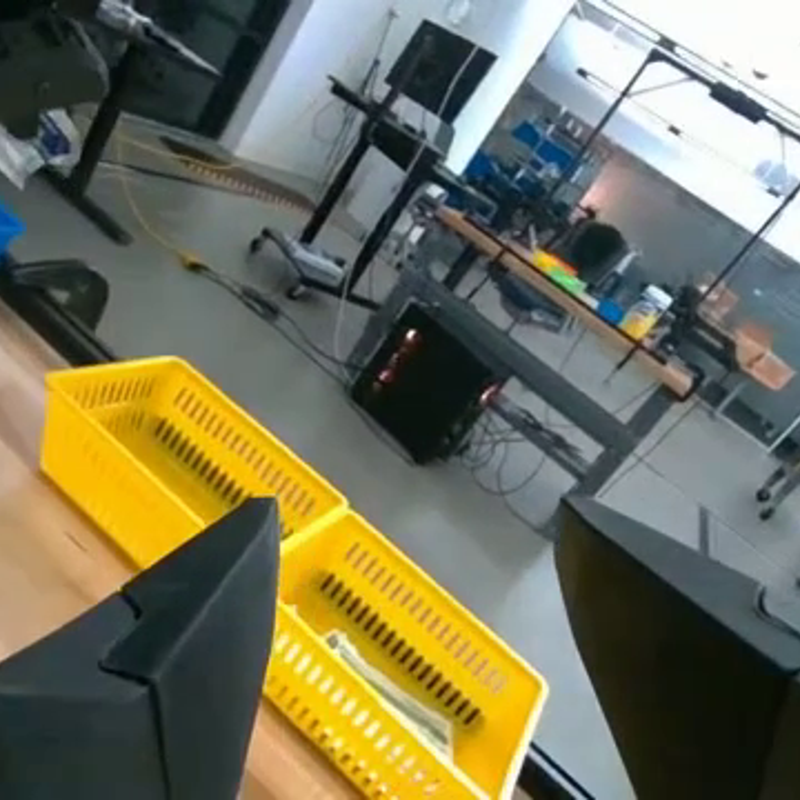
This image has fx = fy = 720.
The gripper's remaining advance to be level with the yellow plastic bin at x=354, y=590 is 26.6 cm.
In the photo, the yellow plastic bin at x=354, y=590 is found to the left of the gripper.
